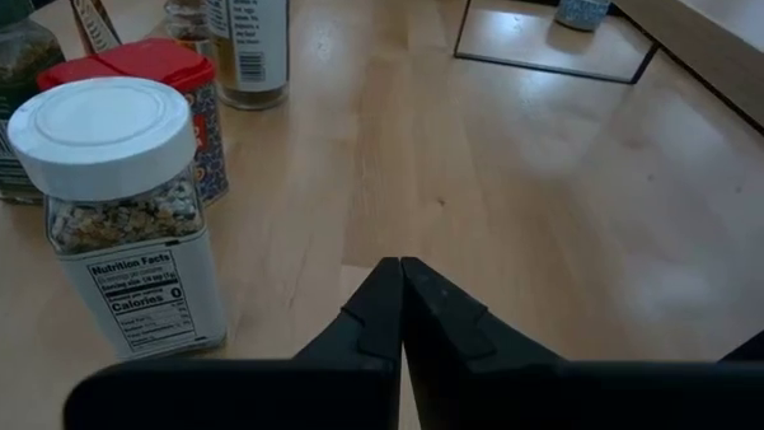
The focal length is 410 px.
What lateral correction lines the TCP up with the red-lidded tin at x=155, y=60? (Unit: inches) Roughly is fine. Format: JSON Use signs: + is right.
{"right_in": -4}
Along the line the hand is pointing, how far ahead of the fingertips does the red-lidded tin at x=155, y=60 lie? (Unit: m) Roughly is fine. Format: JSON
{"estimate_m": 0.10}
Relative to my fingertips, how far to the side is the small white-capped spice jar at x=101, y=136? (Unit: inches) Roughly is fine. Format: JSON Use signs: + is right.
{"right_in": -3}
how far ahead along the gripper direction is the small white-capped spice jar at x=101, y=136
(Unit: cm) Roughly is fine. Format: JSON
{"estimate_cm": 1}
